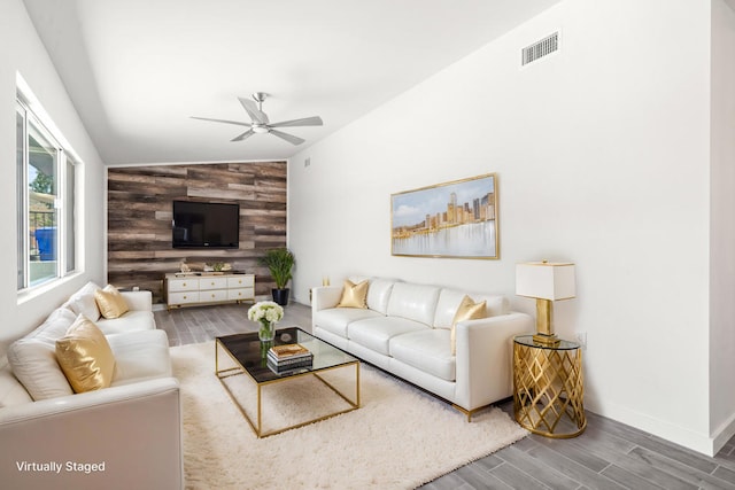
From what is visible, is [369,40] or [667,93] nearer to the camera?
[667,93]

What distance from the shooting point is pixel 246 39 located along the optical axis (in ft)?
9.95

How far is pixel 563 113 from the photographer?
288cm

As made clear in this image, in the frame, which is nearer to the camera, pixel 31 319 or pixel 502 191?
pixel 31 319

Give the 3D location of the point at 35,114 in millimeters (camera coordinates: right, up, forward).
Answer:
(-2612, 1029, 2932)

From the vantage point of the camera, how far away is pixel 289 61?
3486 millimetres

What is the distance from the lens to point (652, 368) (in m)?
2.41

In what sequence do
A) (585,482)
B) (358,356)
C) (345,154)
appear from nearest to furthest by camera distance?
(585,482), (358,356), (345,154)

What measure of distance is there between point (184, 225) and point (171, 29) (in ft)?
15.7

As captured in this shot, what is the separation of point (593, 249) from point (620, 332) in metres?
0.59

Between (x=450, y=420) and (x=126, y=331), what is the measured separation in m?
2.95

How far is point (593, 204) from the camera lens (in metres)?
2.70

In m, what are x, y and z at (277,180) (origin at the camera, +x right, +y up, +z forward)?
(-1.91, 1.36, 7.91)

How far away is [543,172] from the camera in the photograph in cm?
303

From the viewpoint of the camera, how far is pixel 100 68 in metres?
3.24

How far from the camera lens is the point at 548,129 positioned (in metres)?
2.98

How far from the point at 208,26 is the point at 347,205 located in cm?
328

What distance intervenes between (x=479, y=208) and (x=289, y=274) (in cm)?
491

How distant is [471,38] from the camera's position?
3.37 metres

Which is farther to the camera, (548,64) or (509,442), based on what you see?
(548,64)

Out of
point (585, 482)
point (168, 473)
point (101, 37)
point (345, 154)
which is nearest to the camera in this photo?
point (168, 473)

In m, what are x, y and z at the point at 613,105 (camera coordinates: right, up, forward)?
(1.70, 0.97, 2.58)

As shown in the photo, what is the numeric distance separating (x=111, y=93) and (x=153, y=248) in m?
3.72
